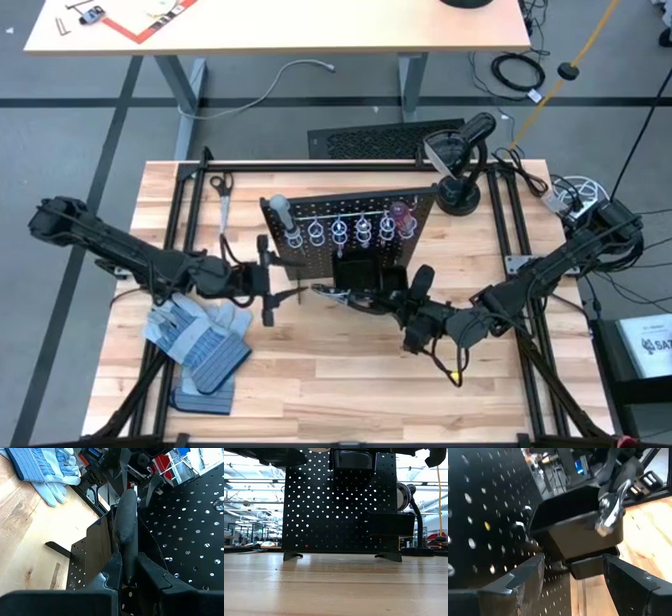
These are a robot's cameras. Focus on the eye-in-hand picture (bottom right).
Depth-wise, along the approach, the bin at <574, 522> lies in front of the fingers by 5.7 centimetres.
